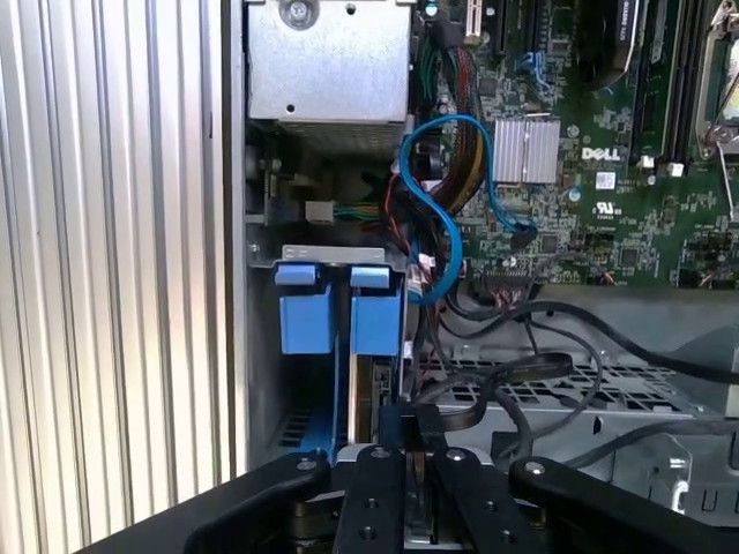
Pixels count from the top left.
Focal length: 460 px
1. In three-dimensional space, how far apart are the surface at x=37, y=225 and the motherboard seen at x=599, y=172? Report lengths in cm.
My estimate is 42.7 centimetres.
2. Can you tell how far the motherboard seen at x=599, y=172 is from the camera? Report lengths in cm.
Approximately 31.5 centimetres.
3. Looking at this photo, what's the depth of the surface at x=550, y=271? Report lengths in cm.
Depth: 32.7 centimetres.
4. Where along the depth axis is the surface at x=6, y=209, counting from the camera? Report lengths in cm.
I'd say 35.8 centimetres.
5. Tell me the distance between the camera and the surface at x=674, y=186. Report lengths in cm.
About 31.5 centimetres.
6. Distance of the surface at x=461, y=361 from camera < 24 centimetres? Reply YES or NO.
NO
7. From where the camera sits, does the surface at x=37, y=225 lie nearer than the surface at x=685, y=148? Reply YES or NO.
NO
